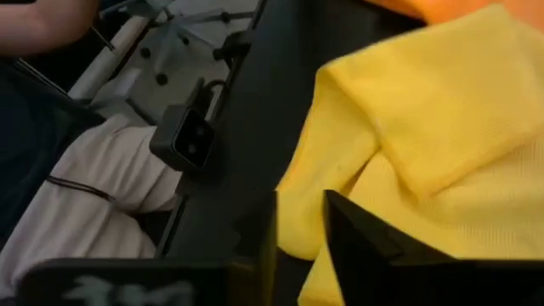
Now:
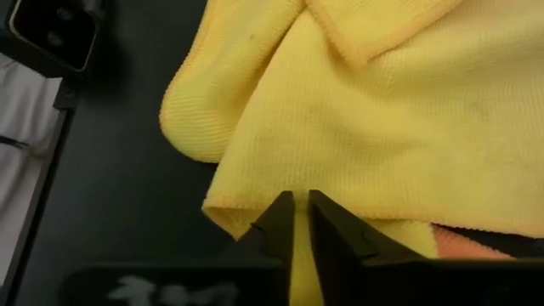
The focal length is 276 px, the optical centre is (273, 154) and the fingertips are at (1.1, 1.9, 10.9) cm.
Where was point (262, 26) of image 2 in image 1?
[347, 163]
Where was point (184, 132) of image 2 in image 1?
[286, 235]
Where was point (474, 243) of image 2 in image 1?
out of view
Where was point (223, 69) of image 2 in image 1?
[316, 190]
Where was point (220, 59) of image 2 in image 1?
[313, 182]
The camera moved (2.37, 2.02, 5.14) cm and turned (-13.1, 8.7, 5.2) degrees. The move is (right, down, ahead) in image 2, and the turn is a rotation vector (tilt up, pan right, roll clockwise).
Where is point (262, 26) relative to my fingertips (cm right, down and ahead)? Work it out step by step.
Same point in image 1: (347, 163)
Lens distortion: small
With the camera's turn undone = (347, 163) rotated by (13.1, -8.7, -5.2) degrees = (302, 95)
Parallax in y = 95 - 26 = 69 px
Pixels from centre = 95 - 154 = -59 px
Depth = (focal length * move down - pixels from centre * move ahead) / parallax = (276 * 2.02 - (-59) * 5.14) / 69 = (557.52 - (-303.26)) / 69 = 860.78 / 69 = 12.5 cm
Right of the camera = (x - centre x) * depth / focal length = (262 - 273) * 12.5 / 276 = -0.5 cm
Down from the camera = (y - centre y) * depth / focal length = (26 - 154) * 12.5 / 276 = -5.8 cm
From the fingertips = (right, down, depth) - fingertips = (-0.5, -5.8, 12.5) - (1.1, 1.9, 10.9) = (-1.6, -7.7, 1.6) cm
Between the fingers? no
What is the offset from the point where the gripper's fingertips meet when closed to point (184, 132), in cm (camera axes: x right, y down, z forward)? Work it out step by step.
Same point in image 1: (286, 235)
Lens distortion: small
With the camera's turn undone = (286, 235) rotated by (13.1, -8.7, -5.2) degrees = (248, 170)
Parallax in x = 248 - 184 = 64 px
Pixels from centre = 248 - 273 = -25 px
Depth = (focal length * move right - pixels from centre * move ahead) / parallax = (276 * 2.37 - (-25) * 5.14) / 64 = (654.12 - (-128.5)) / 64 = 782.62 / 64 = 12.2 cm
Right of the camera = (x - centre x) * depth / focal length = (184 - 273) * 12.2 / 276 = -3.9 cm
Down from the camera = (y - centre y) * depth / focal length = (132 - 154) * 12.2 / 276 = -1.0 cm
From the fingertips = (right, down, depth) - fingertips = (-3.9, -1.0, 12.2) - (1.1, 1.9, 10.9) = (-5.0, -2.9, 1.3) cm
Between the fingers? no
